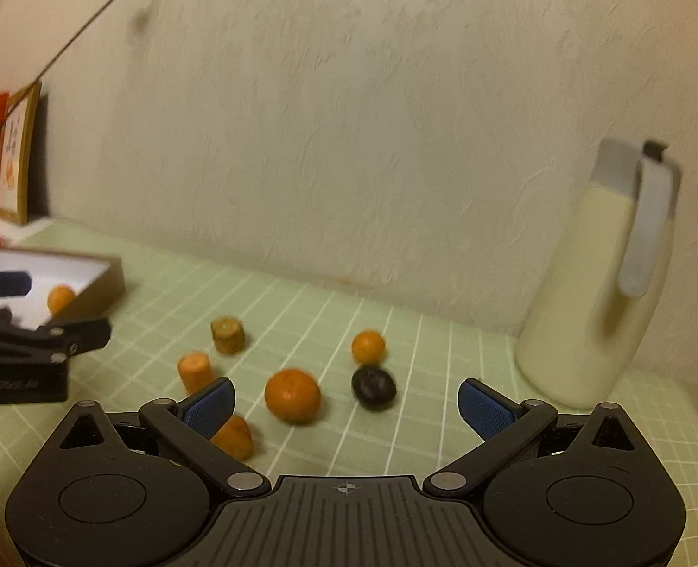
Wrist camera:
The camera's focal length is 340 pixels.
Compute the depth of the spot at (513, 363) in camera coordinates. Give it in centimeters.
36.4 cm
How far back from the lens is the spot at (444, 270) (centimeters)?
43.6 cm
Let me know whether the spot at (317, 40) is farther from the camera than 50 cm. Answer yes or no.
no
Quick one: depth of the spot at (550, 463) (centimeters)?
5.7 cm
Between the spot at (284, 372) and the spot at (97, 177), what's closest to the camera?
the spot at (284, 372)
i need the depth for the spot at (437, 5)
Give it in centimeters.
30.6 cm
